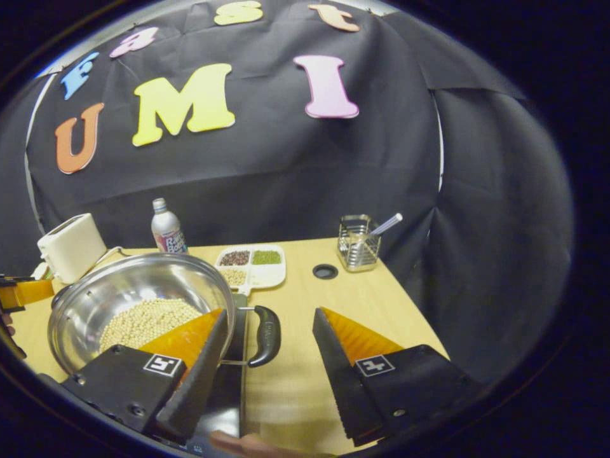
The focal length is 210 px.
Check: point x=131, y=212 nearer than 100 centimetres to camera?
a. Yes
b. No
a. Yes
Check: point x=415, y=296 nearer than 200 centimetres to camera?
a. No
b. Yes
b. Yes
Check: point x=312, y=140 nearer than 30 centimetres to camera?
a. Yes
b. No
b. No
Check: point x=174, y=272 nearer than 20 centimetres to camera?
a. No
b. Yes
a. No
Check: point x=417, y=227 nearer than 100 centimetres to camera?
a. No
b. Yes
b. Yes
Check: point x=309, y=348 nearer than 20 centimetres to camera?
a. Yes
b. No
b. No
